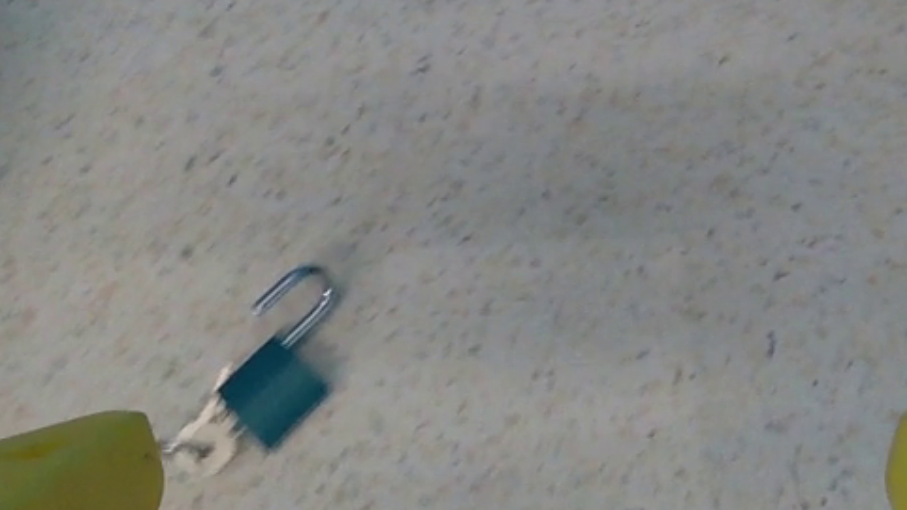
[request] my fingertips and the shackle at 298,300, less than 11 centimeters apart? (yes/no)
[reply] No
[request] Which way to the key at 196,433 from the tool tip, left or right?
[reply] Left
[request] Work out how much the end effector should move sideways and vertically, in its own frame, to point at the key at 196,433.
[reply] 9.6 centimeters left and 9.4 centimeters down
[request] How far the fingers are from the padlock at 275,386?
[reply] 14.3 centimeters
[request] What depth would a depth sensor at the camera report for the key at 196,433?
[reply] 21.8 centimeters
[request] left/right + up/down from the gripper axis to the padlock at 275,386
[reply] 7.1 centimeters left and 7.8 centimeters down
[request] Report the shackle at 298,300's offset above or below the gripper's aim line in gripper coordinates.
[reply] 6.8 centimeters down
